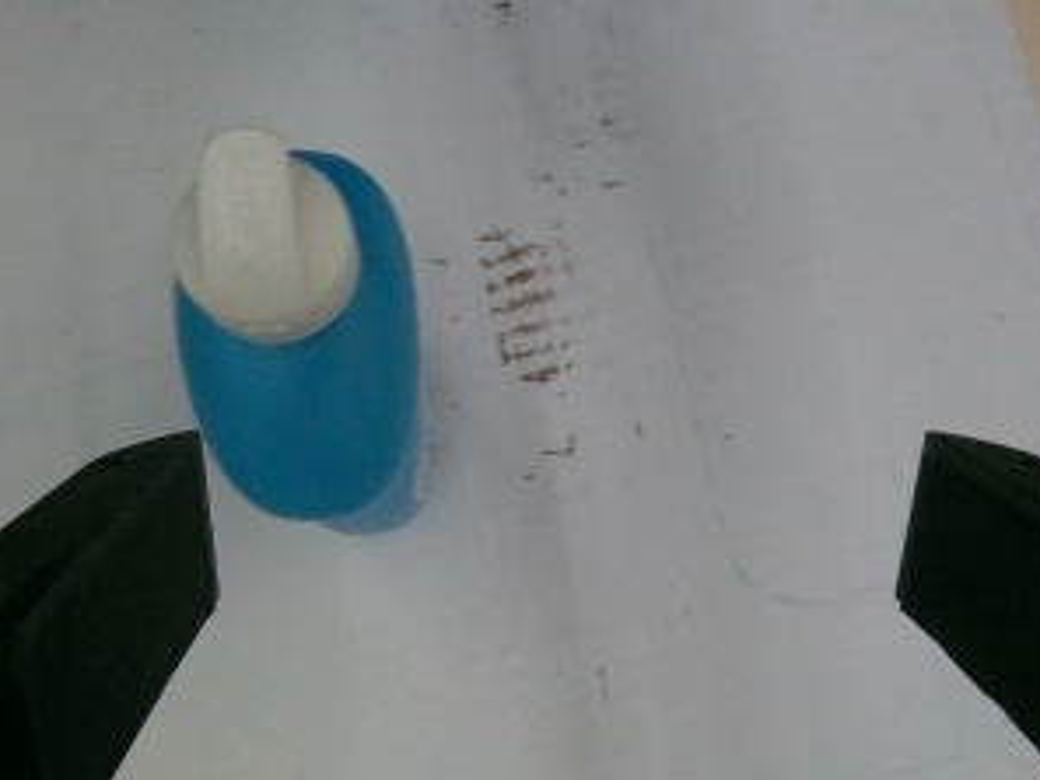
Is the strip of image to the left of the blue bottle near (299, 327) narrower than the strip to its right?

Yes

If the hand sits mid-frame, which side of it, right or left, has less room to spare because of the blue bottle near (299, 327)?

Left

